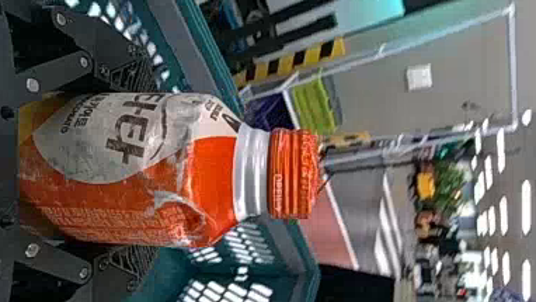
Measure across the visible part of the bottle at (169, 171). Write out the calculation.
True size ≈ 6.0 cm
Opposite edges: (169, 94), (169, 245)
Size in the image = 245 − 94 = 151 px
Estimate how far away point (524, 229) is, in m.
3.822
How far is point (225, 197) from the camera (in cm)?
11.6
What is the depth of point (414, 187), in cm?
469.0
